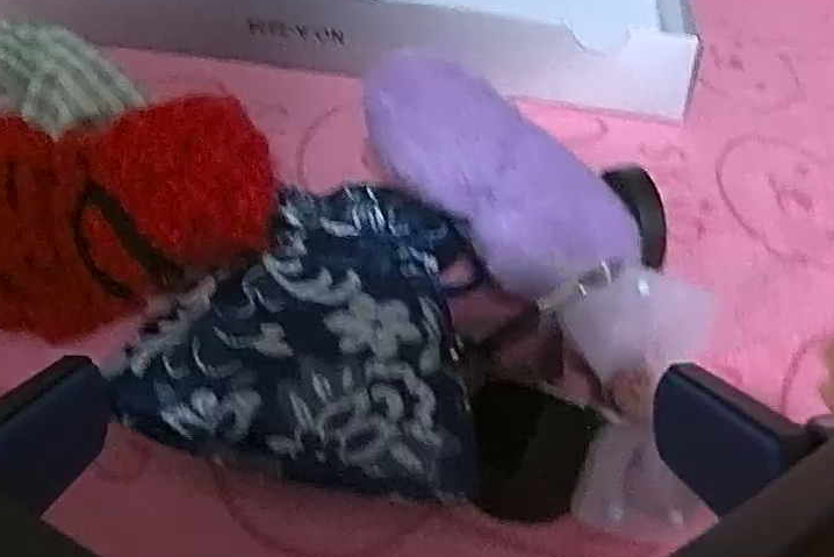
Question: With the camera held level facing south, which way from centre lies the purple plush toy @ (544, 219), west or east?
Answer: West.

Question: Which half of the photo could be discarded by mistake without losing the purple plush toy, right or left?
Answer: Left.

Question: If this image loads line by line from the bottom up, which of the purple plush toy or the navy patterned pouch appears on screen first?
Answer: The navy patterned pouch.

